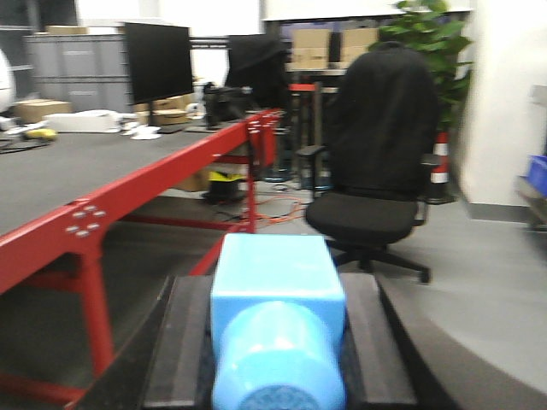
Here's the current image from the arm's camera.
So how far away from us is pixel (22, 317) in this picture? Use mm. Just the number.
1909
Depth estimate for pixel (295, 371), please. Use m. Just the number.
0.076
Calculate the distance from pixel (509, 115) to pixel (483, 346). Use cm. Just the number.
145.6
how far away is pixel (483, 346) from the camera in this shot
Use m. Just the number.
1.650
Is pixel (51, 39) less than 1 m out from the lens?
no
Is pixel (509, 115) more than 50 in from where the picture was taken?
yes
